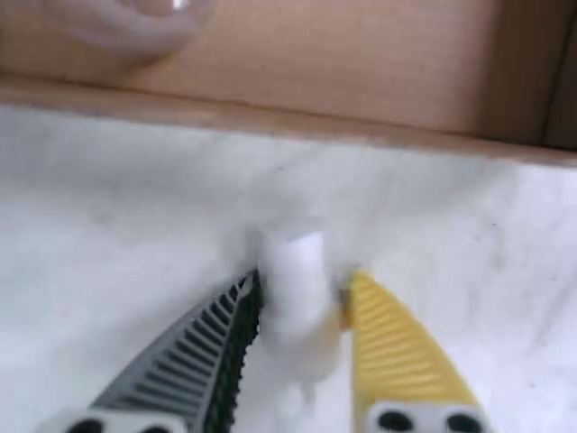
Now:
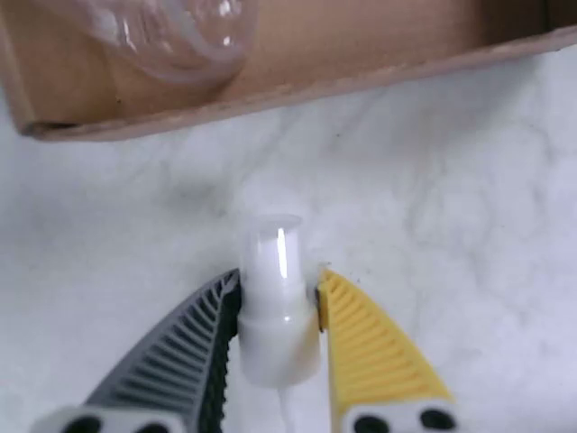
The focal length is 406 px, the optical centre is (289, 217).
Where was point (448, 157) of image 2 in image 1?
[394, 228]
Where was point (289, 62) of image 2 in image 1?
[249, 59]
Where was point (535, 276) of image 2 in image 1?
hidden
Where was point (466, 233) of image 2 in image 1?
hidden
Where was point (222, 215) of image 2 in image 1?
[108, 217]
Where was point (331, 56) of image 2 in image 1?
[302, 70]
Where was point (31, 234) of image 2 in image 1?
out of view
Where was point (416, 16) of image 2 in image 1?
[413, 60]
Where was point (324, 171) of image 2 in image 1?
[252, 202]
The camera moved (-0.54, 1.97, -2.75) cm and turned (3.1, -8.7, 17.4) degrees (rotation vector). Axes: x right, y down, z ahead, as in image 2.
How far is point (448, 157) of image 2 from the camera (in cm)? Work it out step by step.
Match in image 1: (394, 228)
Lens distortion: small
Corrected for the turn = (394, 228) rotated by (-3.1, 8.7, -17.4) degrees = (464, 208)
Shift in y = 208 - 157 = 51 px
Pixels from centre = 208 - 217 = -9 px
Depth = (focal length * move down - pixels from centre * move ahead) / shift = (406 * 1.97 - (-9) * (-2.75)) / 51 = (799.82 - 24.75) / 51 = 775.07 / 51 = 15.2 cm
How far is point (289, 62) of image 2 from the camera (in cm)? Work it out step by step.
Match in image 1: (249, 59)
Lens distortion: small
Corrected for the turn = (249, 59) rotated by (-3.1, 8.7, -17.4) degrees = (269, 95)
Shift in y = 95 - 62 = 33 px
Pixels from centre = 95 - 217 = -122 px
Depth = (focal length * move down - pixels from centre * move ahead) / shift = (406 * 1.97 - (-122) * (-2.75)) / 33 = (799.82 - 335.5) / 33 = 464.32 / 33 = 14.1 cm
